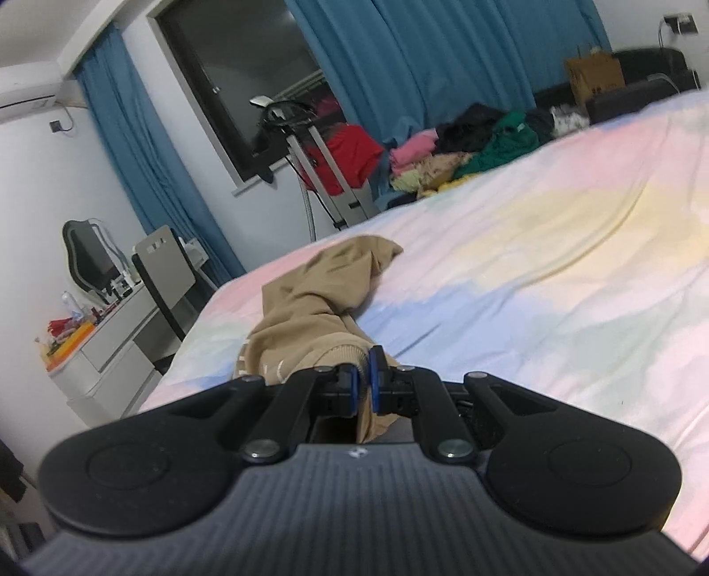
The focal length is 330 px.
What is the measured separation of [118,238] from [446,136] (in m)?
1.916

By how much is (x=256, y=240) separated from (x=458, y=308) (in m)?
1.785

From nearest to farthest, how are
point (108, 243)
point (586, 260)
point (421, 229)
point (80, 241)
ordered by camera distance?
point (586, 260)
point (421, 229)
point (80, 241)
point (108, 243)

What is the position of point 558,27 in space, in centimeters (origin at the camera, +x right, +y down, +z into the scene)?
(105.7, -134.1, 104.2)

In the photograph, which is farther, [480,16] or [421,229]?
[480,16]

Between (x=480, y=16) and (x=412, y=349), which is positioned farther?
(x=480, y=16)

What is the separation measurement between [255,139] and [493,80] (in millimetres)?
1384

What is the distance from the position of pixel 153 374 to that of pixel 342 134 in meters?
1.340

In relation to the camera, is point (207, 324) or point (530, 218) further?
point (207, 324)

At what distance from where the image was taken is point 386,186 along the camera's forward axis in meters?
1.476

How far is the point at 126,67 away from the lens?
133.1cm

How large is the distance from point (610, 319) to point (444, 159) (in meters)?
1.120

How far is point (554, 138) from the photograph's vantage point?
96.8cm

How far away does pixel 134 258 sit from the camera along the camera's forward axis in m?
1.211

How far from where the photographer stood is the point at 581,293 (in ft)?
0.926

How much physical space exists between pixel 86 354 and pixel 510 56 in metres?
2.314

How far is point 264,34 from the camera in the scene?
1.427 metres

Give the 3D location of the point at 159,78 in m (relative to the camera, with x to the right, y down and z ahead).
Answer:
(-1.220, -1.278, 1.461)

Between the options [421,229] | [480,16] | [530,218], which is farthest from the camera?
[480,16]

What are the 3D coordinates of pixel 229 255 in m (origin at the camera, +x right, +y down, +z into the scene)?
(-0.795, -0.202, 1.983)

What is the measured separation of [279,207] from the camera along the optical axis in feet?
6.064

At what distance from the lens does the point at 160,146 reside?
5.316 ft

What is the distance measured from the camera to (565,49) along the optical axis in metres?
1.103
